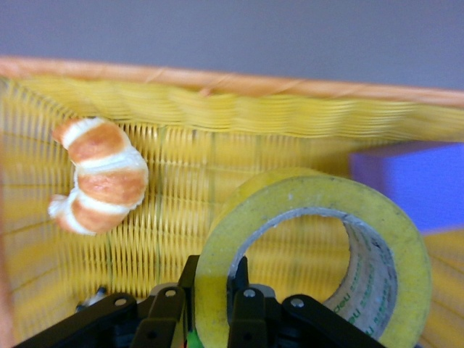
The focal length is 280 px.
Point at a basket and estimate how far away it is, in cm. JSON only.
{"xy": [206, 130], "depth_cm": 25.5}
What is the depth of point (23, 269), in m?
0.234
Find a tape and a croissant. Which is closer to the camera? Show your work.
Tape: at (382, 296), depth ≈ 14.3 cm
Croissant: at (112, 170), depth ≈ 21.6 cm
Compare the depths: 14.3 < 21.6
Closer to the camera: tape
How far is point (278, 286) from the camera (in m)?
0.280
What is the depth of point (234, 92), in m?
0.201
